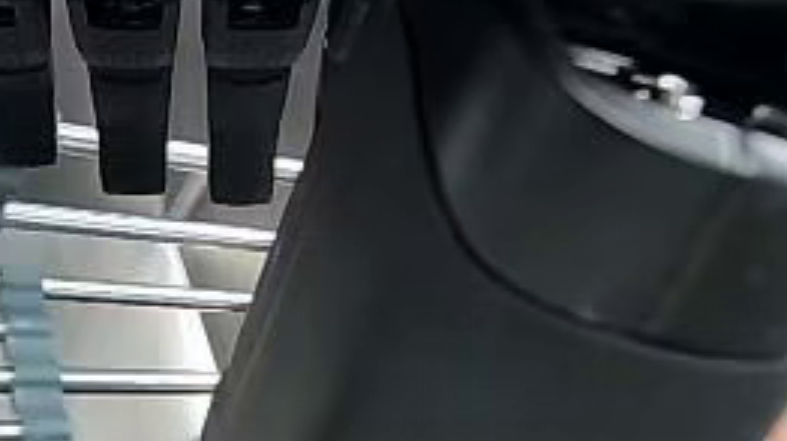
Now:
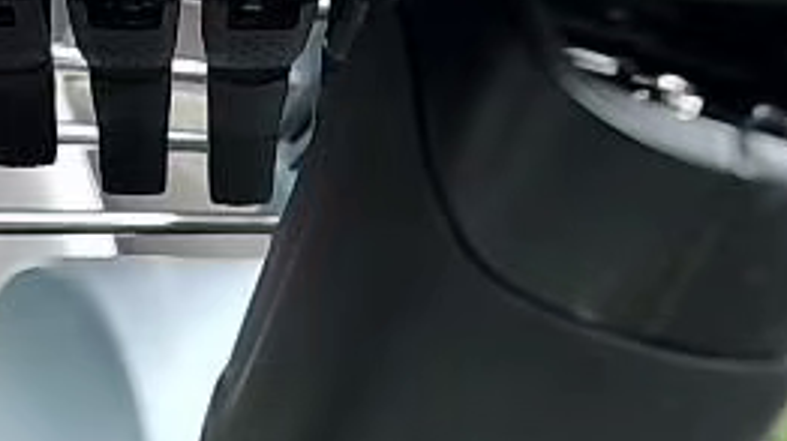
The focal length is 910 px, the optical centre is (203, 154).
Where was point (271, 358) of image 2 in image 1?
on the gripper
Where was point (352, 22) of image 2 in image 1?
on the gripper
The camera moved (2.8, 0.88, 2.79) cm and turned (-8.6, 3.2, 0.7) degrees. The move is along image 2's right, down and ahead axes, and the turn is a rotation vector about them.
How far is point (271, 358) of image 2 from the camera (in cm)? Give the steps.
In image 1: it moves with the camera, so can't triangulate
Depth ≈ 7.2 cm
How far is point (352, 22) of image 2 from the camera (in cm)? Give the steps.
In image 1: it moves with the camera, so can't triangulate
Depth ≈ 13.0 cm
